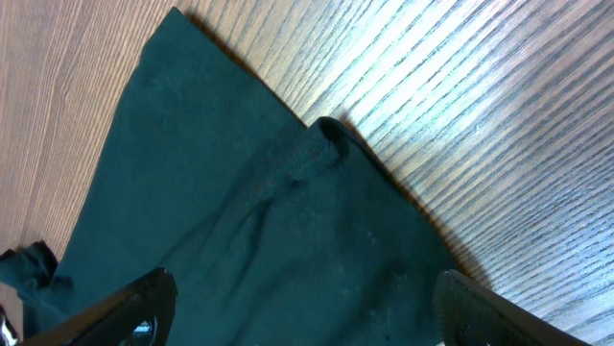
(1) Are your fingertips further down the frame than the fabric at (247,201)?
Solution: Yes.
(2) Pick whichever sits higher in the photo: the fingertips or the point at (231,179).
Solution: In the photo, the point at (231,179) appears higher than the fingertips.
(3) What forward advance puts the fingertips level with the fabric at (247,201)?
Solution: Close to 11.5 cm.
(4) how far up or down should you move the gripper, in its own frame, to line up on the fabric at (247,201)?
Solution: Go 3.6 cm down.
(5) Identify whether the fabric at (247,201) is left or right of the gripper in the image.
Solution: Left!
